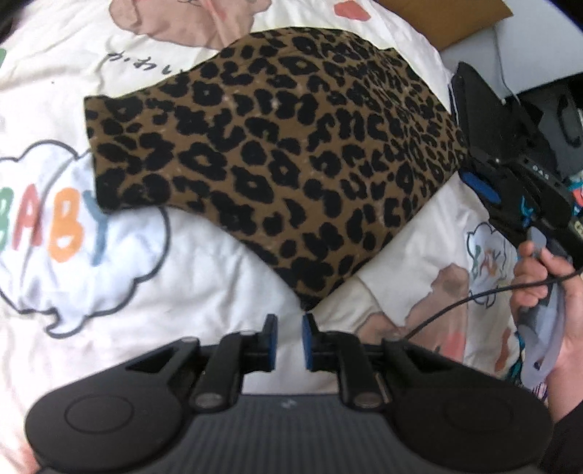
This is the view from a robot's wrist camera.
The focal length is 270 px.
For my depth test, please say which of the leopard-print garment @ (277, 164) and the white printed bedsheet @ (182, 284) is the farther object. Reply in plain English.
Probably the leopard-print garment.

Guess how far the surface at (183, 255) is from the lens. A rough figure will do. Reply in plain English.
Roughly 141mm from the viewpoint.

Can you tell if the surface at (83, 260) is more than 200mm away from the camera?
no

Depth estimate for the surface at (126, 181), please. A rough figure will do. Reply in plain English.
Estimated at 123mm.

